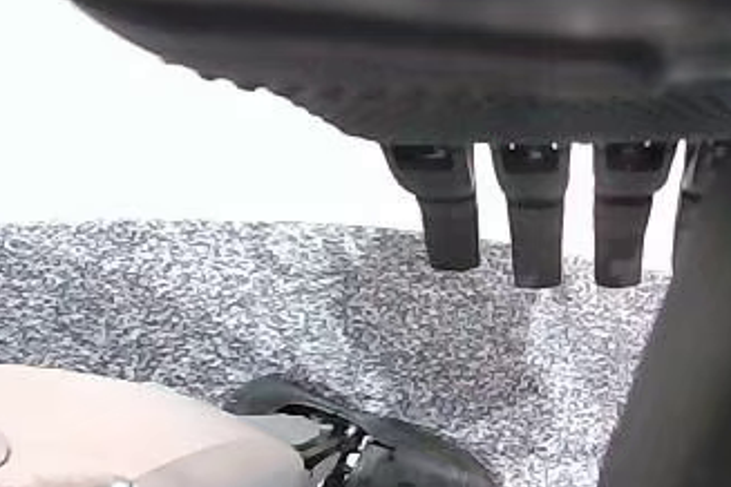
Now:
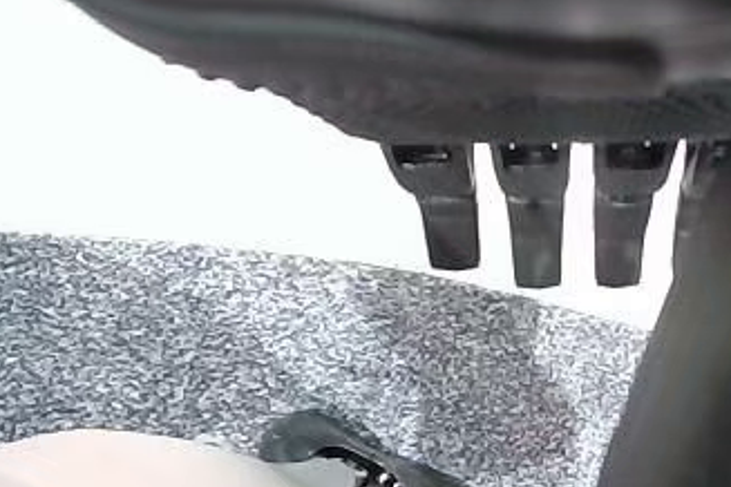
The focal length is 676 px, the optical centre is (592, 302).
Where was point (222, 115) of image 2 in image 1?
[137, 84]
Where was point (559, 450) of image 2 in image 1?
[532, 388]
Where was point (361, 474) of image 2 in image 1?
[326, 427]
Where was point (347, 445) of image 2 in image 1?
[310, 403]
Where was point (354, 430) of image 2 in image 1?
[317, 390]
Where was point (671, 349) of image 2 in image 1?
on the gripper
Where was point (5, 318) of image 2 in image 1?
out of view
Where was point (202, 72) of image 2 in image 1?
on the gripper
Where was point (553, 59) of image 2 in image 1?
on the gripper
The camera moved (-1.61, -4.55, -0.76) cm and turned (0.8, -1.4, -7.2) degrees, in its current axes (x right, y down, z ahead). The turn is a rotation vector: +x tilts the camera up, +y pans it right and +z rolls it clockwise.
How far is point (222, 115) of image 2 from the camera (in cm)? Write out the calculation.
In image 1: (137, 84)
Lens distortion: small
Corrected for the turn = (137, 84) rotated by (-0.8, 1.4, 7.2) degrees = (192, 45)
Disparity in y = 45 − 115 = -70 px
Pixels from centre = 45 − 302 = -257 px
Depth = (focal length × move down − pixels from centre × move ahead) ÷ disparity = (676 × (-4.55) − (-257) × (-0.76)) ÷ (-70) = (-3075.8 − 195.32) ÷ (-70) = -3271.12 ÷ (-70) = 46.7 cm
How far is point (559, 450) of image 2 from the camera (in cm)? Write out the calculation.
In image 1: (532, 388)
Lens distortion: small
Corrected for the turn = (532, 388) rotated by (-0.8, 1.4, 7.2) degrees = (538, 390)
Disparity in y = 390 − 450 = -60 px
Pixels from centre = 390 − 302 = 88 px
Depth = (focal length × move down − pixels from centre × move ahead) ÷ disparity = (676 × (-4.55) − 88 × (-0.76)) ÷ (-60) = (-3075.8 − (-66.88)) ÷ (-60) = -3008.92 ÷ (-60) = 50.1 cm
